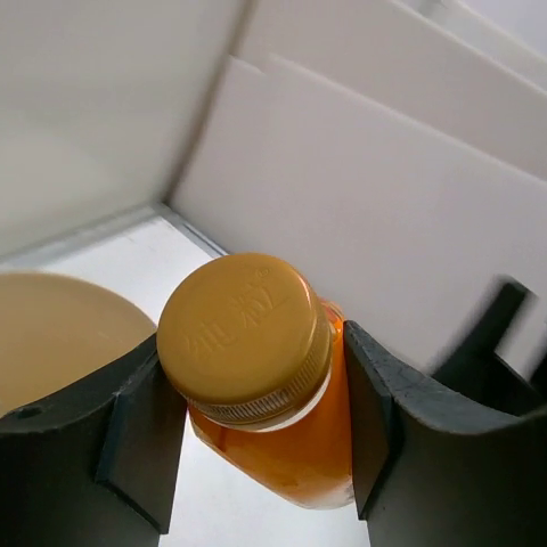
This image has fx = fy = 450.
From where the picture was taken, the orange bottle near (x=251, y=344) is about 97 mm away.
